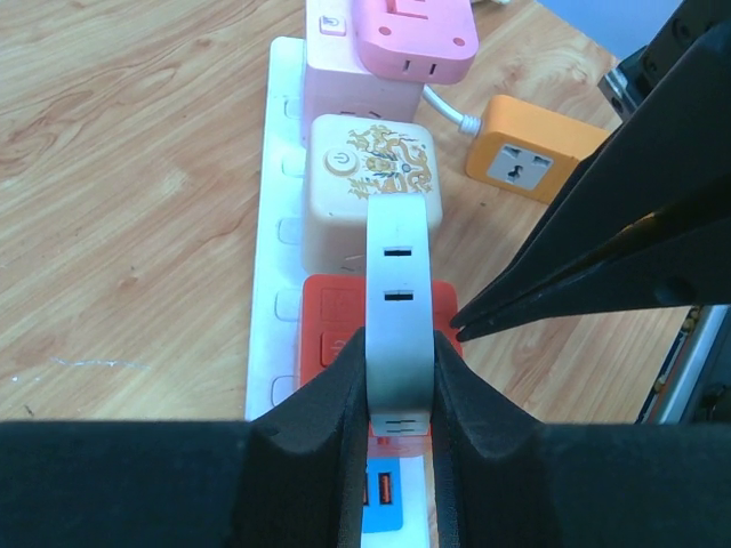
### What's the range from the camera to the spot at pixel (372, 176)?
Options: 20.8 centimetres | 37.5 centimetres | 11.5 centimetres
20.8 centimetres

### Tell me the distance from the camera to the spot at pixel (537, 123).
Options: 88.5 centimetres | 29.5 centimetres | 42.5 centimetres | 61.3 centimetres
29.5 centimetres

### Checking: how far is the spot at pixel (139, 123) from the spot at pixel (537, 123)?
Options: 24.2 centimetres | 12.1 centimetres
24.2 centimetres

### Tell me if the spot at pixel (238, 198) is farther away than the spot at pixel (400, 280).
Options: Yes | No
Yes

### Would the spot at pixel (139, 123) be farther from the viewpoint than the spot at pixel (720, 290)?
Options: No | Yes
Yes

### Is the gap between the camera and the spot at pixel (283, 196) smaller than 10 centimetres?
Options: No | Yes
No

